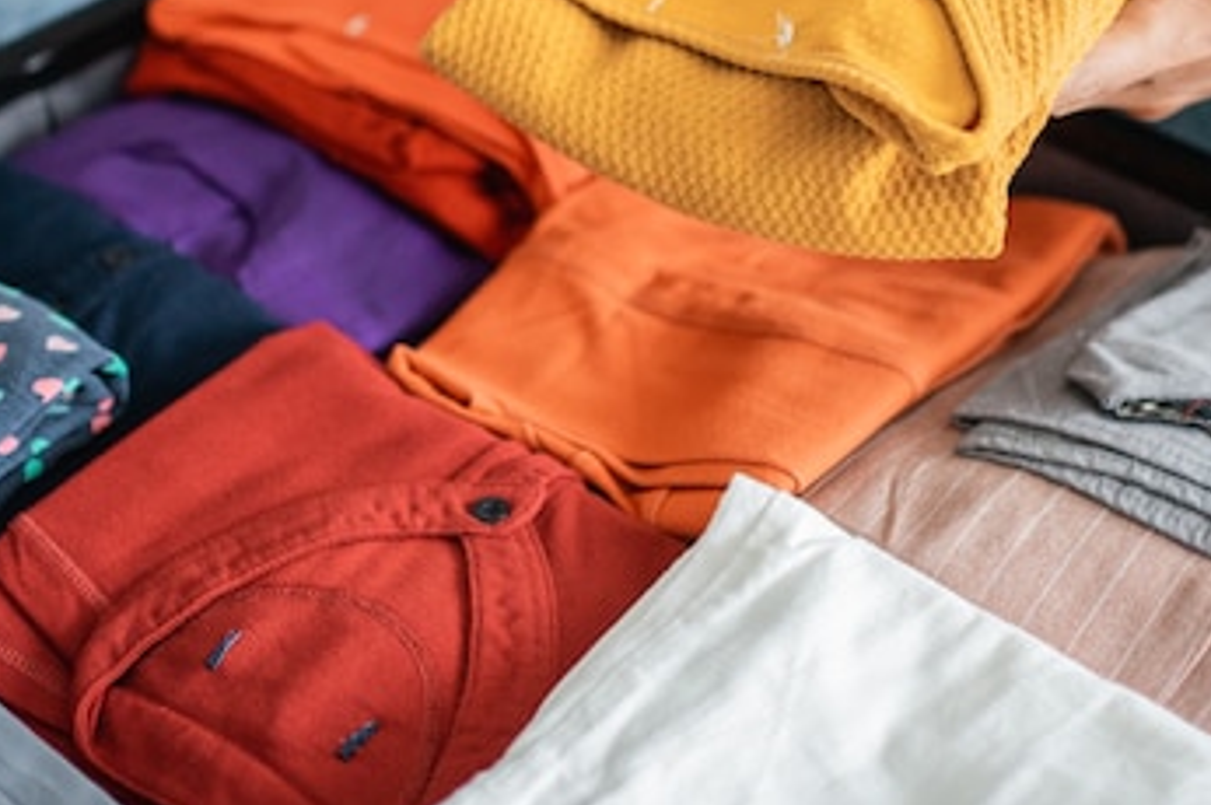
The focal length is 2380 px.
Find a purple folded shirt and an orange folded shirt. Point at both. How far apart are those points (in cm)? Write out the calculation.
Purple folded shirt: pixel (264, 215), depth ≈ 108.4 cm
Orange folded shirt: pixel (722, 341), depth ≈ 97.4 cm
Offset in the image plane ≈ 20.9 cm
Depth offset = 108.4 - 97.4 = 11.0 cm
Straight-line distance = sqrt(offset in the image plane^2 + depth offset^2) = sqrt(20.9^2 + 11.0^2) = 23.6 cm
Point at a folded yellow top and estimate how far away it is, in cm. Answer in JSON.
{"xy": [771, 19], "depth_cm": 87.6}
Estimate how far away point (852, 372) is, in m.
0.94
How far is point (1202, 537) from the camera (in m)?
0.85
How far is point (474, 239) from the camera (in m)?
1.07
